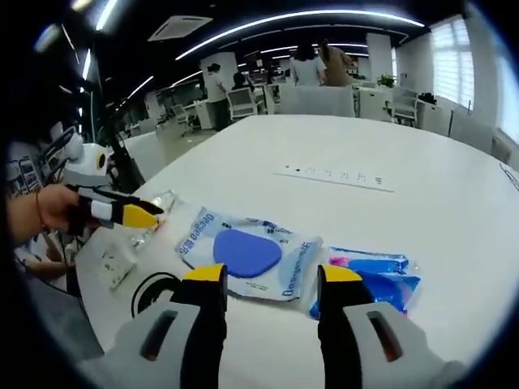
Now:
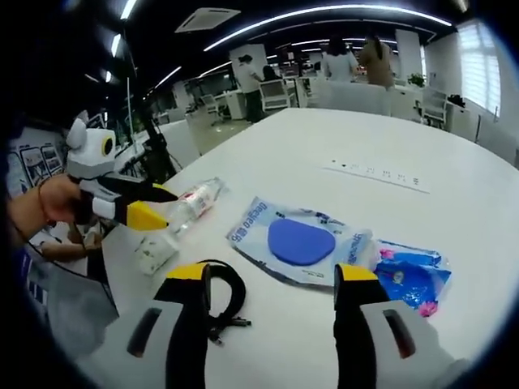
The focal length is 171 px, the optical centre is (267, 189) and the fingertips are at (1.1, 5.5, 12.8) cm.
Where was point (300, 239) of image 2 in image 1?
[245, 250]
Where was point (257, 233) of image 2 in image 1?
[203, 245]
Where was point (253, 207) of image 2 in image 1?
[200, 219]
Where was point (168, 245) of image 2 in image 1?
[125, 258]
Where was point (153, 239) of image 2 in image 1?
[113, 253]
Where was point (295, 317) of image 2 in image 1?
[240, 330]
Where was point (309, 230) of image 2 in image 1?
[254, 240]
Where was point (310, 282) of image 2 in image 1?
[252, 295]
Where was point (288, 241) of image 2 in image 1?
[233, 252]
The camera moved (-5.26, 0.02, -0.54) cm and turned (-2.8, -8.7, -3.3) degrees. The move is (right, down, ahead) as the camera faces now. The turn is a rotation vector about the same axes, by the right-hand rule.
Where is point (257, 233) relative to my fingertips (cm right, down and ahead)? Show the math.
In image 1: (203, 245)
Lens distortion: too large to triangulate
Depth by eye ≈ 28.4 cm
Right of the camera ≈ -1.8 cm
Down from the camera ≈ 7.5 cm
From the fingertips = (right, down, depth) - fingertips = (-1.8, 7.5, 28.4) - (1.1, 5.5, 12.8) = (-2.9, 2.0, 15.6) cm
Is that point where the fingertips would close? no
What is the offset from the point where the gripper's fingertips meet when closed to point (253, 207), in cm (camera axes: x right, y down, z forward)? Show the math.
In image 1: (200, 219)
Lens distortion: too large to triangulate
Depth by eye ≈ 30.6 cm
Right of the camera = (x - centre x) · depth / focal length = (253 - 267) · 30.6 / 171 = -2.5 cm
Down from the camera = (y - centre y) · depth / focal length = (207 - 189) · 30.6 / 171 = 3.2 cm
From the fingertips = (right, down, depth) - fingertips = (-2.5, 3.2, 30.6) - (1.1, 5.5, 12.8) = (-3.6, -2.3, 17.8) cm
Is that point where the fingertips would close? no
